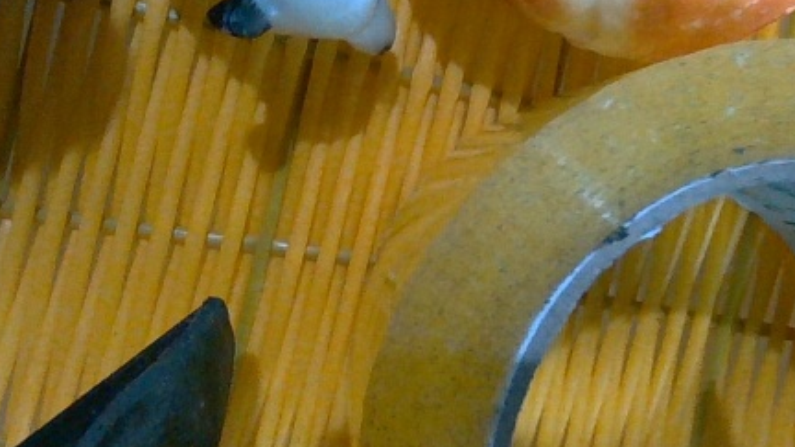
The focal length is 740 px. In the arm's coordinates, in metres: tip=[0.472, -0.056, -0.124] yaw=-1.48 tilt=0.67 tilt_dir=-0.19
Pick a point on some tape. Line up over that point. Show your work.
Tape: at (457, 330)
Spot straight below the gripper: (517, 330)
Error right in the image ≈ -0.013 m
Error up in the image ≈ 0.002 m
Image right, in the arm's axes = (cos(yaw), sin(yaw)) = (cos(-1.48), sin(-1.48)) = (0.091, -0.996)
Image up, in the arm's axes = (-sin(yaw), cos(yaw)) = (0.996, 0.091)
Move = error right · image right + error up · image up = -0.013 · (0.091, -0.996) + 0.002 · (0.996, 0.091) = (0.001, 0.013) m
Target = tip + move = (0.472, -0.056) + (0.001, 0.013) = (0.473, -0.043) m
Length of the move = √(0.001² + 0.013²) = 0.013 m
Lined up before the move (within 0.02 m)? 0.013 < 0.02, so yes
